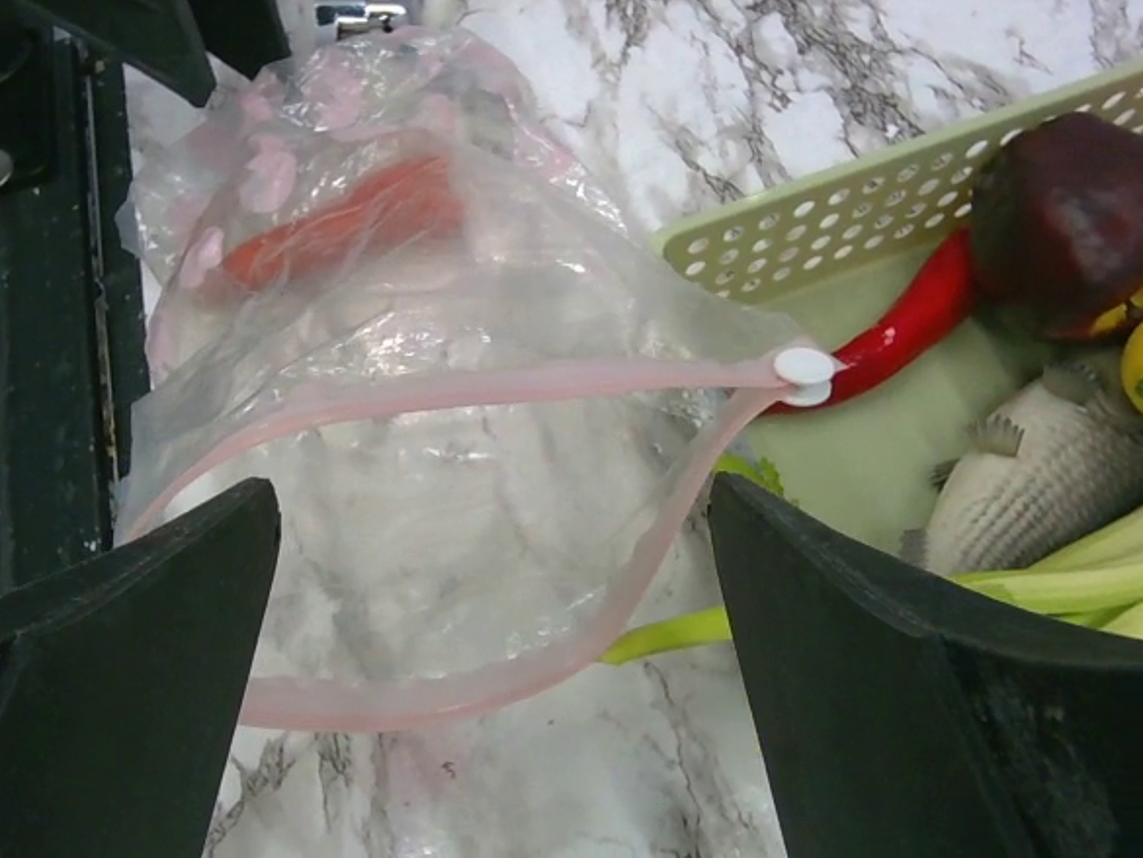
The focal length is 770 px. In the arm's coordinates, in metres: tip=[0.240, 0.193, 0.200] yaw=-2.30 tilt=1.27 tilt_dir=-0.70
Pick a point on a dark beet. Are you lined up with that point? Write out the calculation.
Dark beet: pixel (1058, 198)
Going straight down, the gripper lands at: (547, 613)
Error right in the picture ≈ 0.187 m
Error up in the picture ≈ 0.125 m
Picture right, in the arm's axes = (cos(yaw), sin(yaw)) = (cos(-2.30), sin(-2.30)) = (-0.666, -0.746)
Picture up, in the arm's axes = (-sin(yaw), cos(yaw)) = (0.746, -0.666)
Move = error right × picture right + error up × picture up = 0.187 × (-0.666, -0.746) + 0.125 × (0.746, -0.666) = (-0.031, -0.223) m
Goal = tip + move = (0.240, 0.193) + (-0.031, -0.223) = (0.209, -0.030) m
Distance to move = √((-0.031)² + (-0.223)²) = 0.225 m
Lined up (within 0.02 m)? 0.225 ≥ 0.02, so no
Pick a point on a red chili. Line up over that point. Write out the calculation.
Red chili: pixel (936, 300)
Going straight down, the gripper lands at: (547, 613)
Error right in the picture ≈ 0.169 m
Error up in the picture ≈ 0.120 m
Picture right, in the arm's axes = (cos(yaw), sin(yaw)) = (cos(-2.30), sin(-2.30)) = (-0.666, -0.746)
Picture up, in the arm's axes = (-sin(yaw), cos(yaw)) = (0.746, -0.666)
Move = error right × picture right + error up × picture up = 0.169 × (-0.666, -0.746) + 0.120 × (0.746, -0.666) = (-0.023, -0.206) m
Goal = tip + move = (0.240, 0.193) + (-0.023, -0.206) = (0.217, -0.013) m
Distance to move = √((-0.023)² + (-0.206)²) = 0.207 m
Already lined up (within 0.02 m)? 0.207 ≥ 0.02, so no
